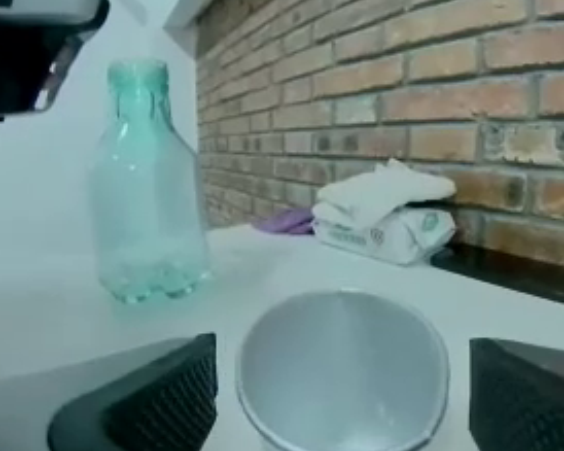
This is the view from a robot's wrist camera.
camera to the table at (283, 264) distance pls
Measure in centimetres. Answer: 40.5 centimetres
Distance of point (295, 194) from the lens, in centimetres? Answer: 73.4 centimetres
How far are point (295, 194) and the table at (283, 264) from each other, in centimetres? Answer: 35.3 centimetres
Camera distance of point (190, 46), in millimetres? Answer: 1240 millimetres
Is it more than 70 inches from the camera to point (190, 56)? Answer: no
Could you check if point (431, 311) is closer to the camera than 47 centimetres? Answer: yes
